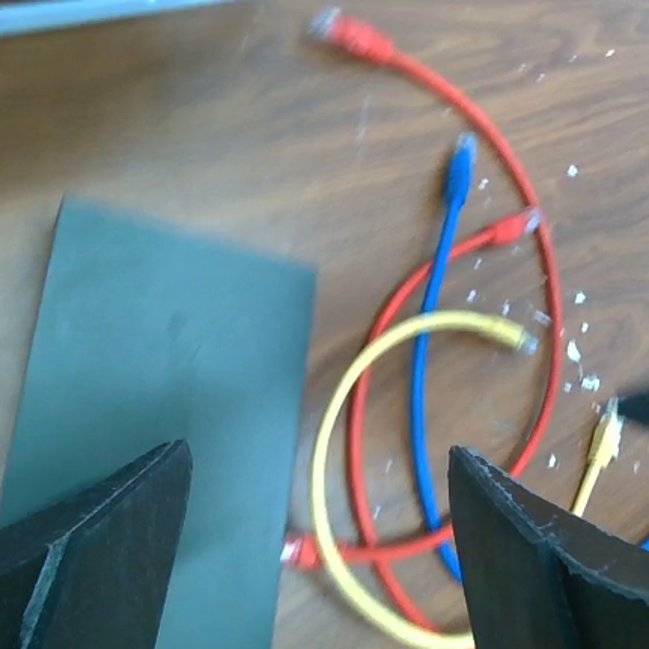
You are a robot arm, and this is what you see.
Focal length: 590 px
If the yellow plug seen at (x=606, y=441) were turned to face away from the red plug seen at (x=335, y=27), which way would it face in the image, right or left? right
Would the red plug seen at (x=335, y=27) have a smaller row number than the yellow plug seen at (x=606, y=441) in an image array where row 0 is the top? yes
After a horizontal flip of the image, would the yellow plug seen at (x=606, y=441) sit on the left side of the red plug seen at (x=335, y=27)? yes
